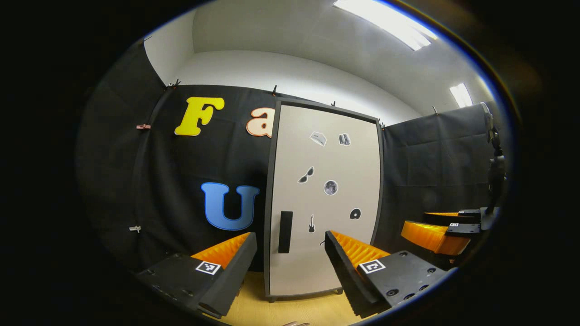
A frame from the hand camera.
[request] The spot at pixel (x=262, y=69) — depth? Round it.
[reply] The camera is 35 in from the spot at pixel (x=262, y=69).
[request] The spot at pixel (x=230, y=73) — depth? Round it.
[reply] The camera is 31 in from the spot at pixel (x=230, y=73).
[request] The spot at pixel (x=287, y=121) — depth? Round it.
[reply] The camera is 15 in from the spot at pixel (x=287, y=121).
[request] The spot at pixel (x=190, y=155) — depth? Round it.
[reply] The camera is 25 in from the spot at pixel (x=190, y=155).
